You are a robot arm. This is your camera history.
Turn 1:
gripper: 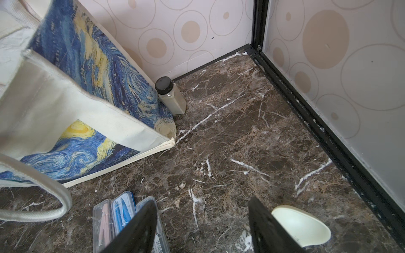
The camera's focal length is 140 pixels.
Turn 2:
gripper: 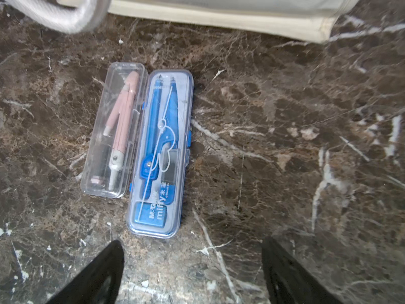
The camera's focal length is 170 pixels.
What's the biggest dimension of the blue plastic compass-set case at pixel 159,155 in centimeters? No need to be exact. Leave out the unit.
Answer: 16
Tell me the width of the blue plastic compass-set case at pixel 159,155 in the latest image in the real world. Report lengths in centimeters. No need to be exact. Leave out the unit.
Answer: 5
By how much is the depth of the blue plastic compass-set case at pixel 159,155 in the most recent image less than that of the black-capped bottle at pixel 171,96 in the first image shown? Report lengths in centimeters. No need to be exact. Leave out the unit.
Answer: 18
